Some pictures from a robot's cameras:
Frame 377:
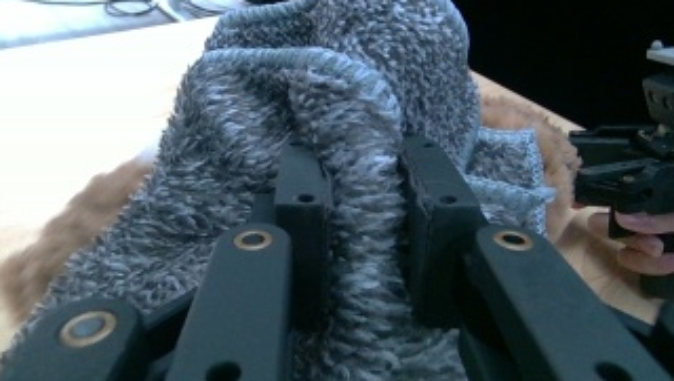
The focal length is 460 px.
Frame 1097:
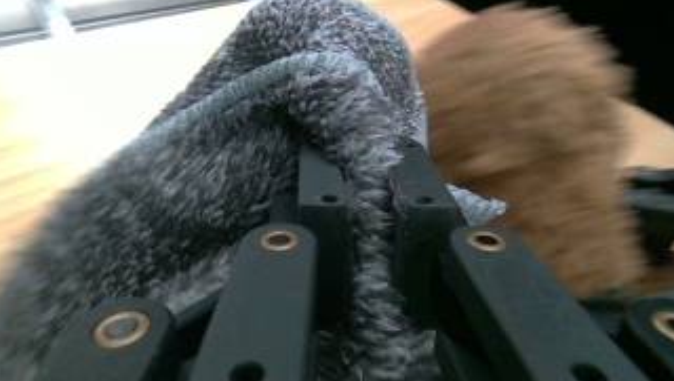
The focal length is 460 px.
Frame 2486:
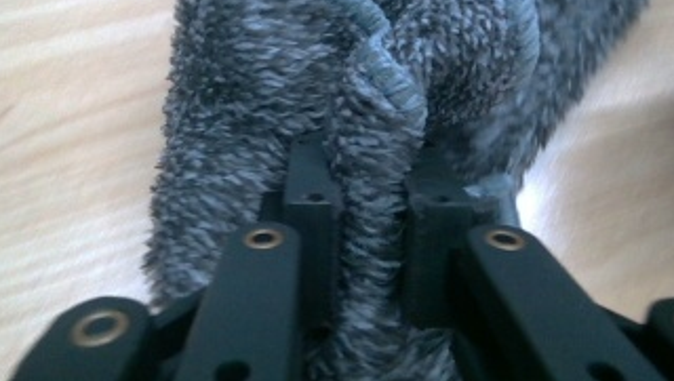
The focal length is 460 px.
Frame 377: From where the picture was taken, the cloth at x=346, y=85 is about 102 mm away.
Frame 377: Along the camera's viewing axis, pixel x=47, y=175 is 314 mm out.
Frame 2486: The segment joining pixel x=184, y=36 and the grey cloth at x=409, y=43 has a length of 55 mm.
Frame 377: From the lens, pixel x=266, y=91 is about 115 mm away.
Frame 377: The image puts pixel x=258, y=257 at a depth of 71 mm.
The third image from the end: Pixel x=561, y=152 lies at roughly 301 mm from the camera.
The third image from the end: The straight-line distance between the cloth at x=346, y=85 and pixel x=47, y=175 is 295 mm.
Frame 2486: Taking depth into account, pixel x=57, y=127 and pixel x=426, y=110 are 106 mm apart.
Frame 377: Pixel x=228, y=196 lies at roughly 111 mm from the camera.
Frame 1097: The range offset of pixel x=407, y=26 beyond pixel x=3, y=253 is 280 mm.
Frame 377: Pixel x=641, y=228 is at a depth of 280 mm.
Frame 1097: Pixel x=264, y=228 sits 80 mm from the camera.
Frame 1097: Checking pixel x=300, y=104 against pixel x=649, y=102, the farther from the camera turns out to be pixel x=649, y=102.
